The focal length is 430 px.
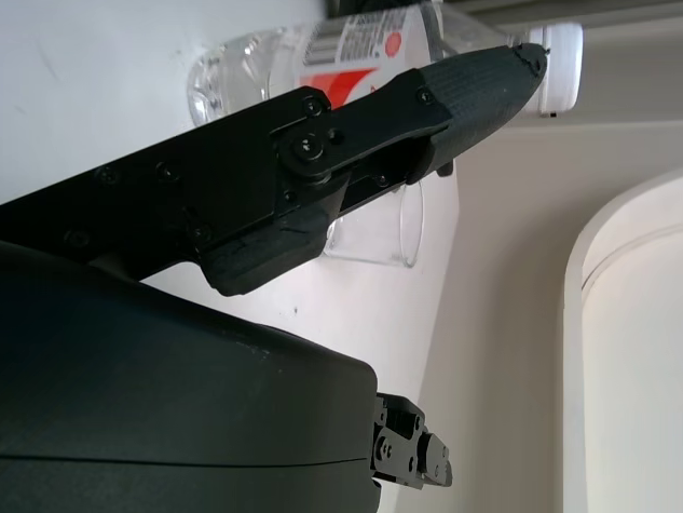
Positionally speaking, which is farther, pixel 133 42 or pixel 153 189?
pixel 133 42

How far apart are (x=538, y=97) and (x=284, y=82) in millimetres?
108

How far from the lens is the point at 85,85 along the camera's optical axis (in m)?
0.163

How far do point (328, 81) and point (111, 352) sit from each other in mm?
154

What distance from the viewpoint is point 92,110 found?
0.166 meters

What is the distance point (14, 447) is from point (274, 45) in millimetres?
189

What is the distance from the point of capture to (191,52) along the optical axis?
20.8 centimetres

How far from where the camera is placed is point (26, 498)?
0.149 ft

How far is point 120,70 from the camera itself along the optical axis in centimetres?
17.5

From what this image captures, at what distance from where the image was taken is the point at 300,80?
0.607 ft

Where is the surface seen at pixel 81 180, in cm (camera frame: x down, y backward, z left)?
(-1.2, -7.0, 4.3)

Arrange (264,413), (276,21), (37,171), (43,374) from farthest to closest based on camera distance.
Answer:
(276,21), (37,171), (264,413), (43,374)

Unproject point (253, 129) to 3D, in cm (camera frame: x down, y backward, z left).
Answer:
(-2.4, -8.1, 1.7)

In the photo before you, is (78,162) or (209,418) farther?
(78,162)

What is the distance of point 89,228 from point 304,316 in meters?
0.275

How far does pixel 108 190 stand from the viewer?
0.231 ft

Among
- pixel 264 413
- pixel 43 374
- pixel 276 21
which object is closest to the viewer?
pixel 43 374

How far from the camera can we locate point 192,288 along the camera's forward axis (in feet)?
0.721

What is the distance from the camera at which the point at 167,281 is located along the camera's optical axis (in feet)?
0.672

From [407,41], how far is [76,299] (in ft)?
0.518

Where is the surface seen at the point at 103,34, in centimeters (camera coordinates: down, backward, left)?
(-8.7, -16.7, 9.4)

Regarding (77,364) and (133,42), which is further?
(133,42)
